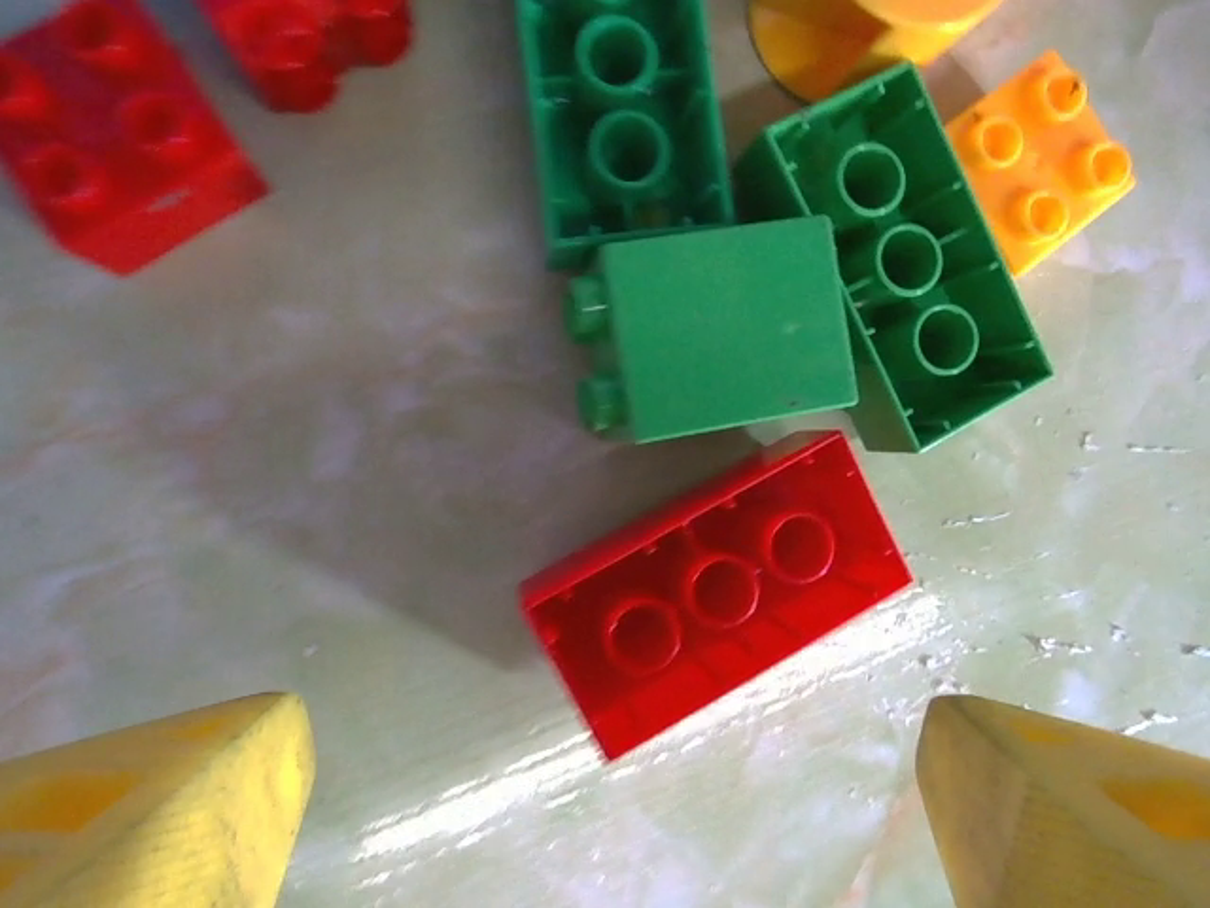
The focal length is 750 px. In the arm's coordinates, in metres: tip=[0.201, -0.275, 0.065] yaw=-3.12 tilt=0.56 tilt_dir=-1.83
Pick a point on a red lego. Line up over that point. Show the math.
Red lego: at (670, 613)
Going straight down, the gripper lands at: (581, 630)
Error right in the image ~ 0.016 m
Error up in the image ~ 0.003 m
Image right, in the arm's axes = (cos(yaw), sin(yaw)) = (cos(-3.12), sin(-3.12)) = (-1.000, -0.022)
Image up, in the arm's axes = (-sin(yaw), cos(yaw)) = (0.022, -1.000)
Move = error right * image right + error up * image up = 0.016 * (-1.000, -0.022) + 0.003 * (0.022, -1.000) = (-0.016, -0.003) m
New position = tip + move = (0.201, -0.275) + (-0.016, -0.003) = (0.185, -0.278) m
Length of the move = sqrt((-0.016)**2 + (-0.003)**2) = 0.016 m
Already lined up (within 0.02 m)? 0.016 < 0.02, so yes
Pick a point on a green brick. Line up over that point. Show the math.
Green brick: at (948, 349)
Going straight down, the gripper lands at: (581, 630)
Error right in the image ~ 0.069 m
Error up in the image ~ 0.051 m
Image right, in the arm's axes = (cos(yaw), sin(yaw)) = (cos(-3.12), sin(-3.12)) = (-1.000, -0.022)
Image up, in the arm's axes = (-sin(yaw), cos(yaw)) = (0.022, -1.000)
Move = error right * image right + error up * image up = 0.069 * (-1.000, -0.022) + 0.051 * (0.022, -1.000) = (-0.068, -0.053) m
New position = tip + move = (0.201, -0.275) + (-0.068, -0.053) = (0.133, -0.328) m
Length of the move = sqrt((-0.068)**2 + (-0.053)**2) = 0.086 m
Already lined up (within 0.02 m)? 0.086 >= 0.02, so no
